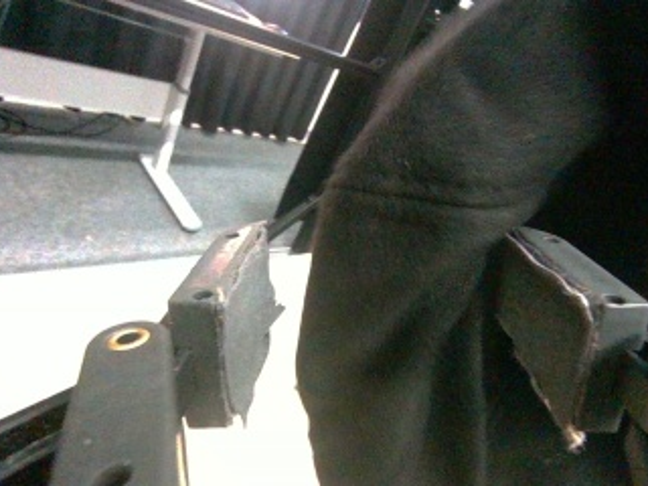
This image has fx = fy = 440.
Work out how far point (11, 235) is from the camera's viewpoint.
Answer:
1.29 m.
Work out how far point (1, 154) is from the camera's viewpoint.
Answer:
1.56 m.
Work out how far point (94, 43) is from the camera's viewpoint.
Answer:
1.74 m.
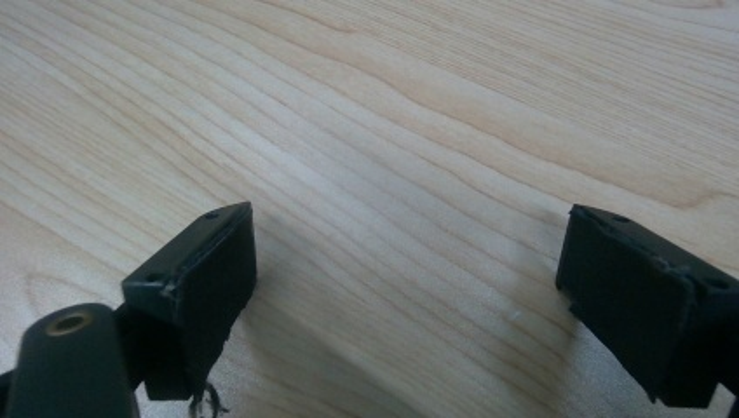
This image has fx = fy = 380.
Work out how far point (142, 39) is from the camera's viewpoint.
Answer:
0.15 m.
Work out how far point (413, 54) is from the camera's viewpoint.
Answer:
0.15 m.
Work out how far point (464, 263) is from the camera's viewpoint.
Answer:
0.11 m.
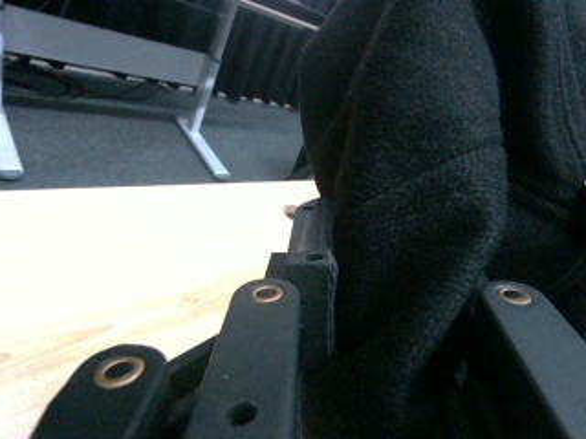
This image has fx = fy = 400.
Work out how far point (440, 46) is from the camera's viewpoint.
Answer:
0.08 m.
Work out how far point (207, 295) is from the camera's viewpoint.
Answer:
0.43 m.
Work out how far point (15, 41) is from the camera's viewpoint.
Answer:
1.45 m.
